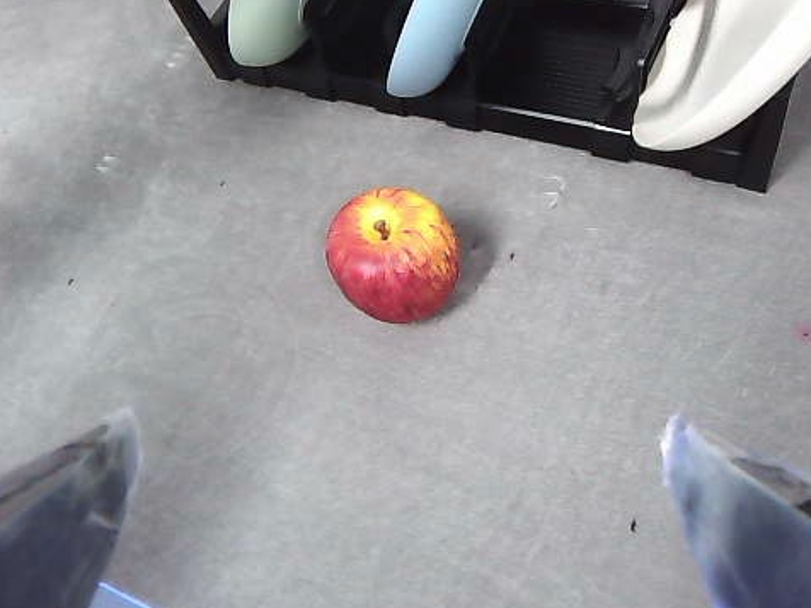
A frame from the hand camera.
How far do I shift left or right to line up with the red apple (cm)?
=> 0.8 cm to the left
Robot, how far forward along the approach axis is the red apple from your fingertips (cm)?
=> 27.0 cm
